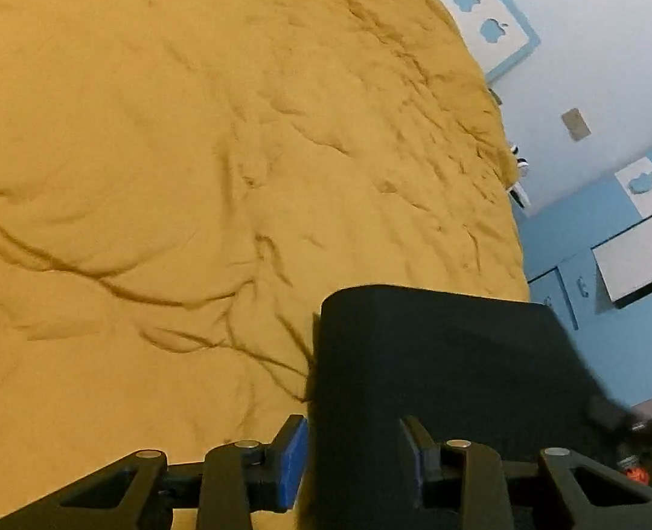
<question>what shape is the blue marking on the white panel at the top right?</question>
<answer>apple or cloud-like shape</answer>
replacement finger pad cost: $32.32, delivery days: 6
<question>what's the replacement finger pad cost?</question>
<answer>The replacement finger pad costs $32.32.</answer>
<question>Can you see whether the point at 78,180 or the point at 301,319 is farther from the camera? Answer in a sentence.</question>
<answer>Measured from the camera, the farther of the point at 78,180 and the point at 301,319 is the point at 301,319.</answer>
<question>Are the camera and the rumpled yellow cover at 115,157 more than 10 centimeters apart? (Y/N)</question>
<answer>Y</answer>
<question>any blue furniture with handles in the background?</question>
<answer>Yes, there's a blue cabinet-like piece with handles on the right.</answer>
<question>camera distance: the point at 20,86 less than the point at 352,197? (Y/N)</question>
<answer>Y</answer>
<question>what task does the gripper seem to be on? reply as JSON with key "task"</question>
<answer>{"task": "handling a dark, flat item on a bed, possibly picking it up or placing it"}</answer>
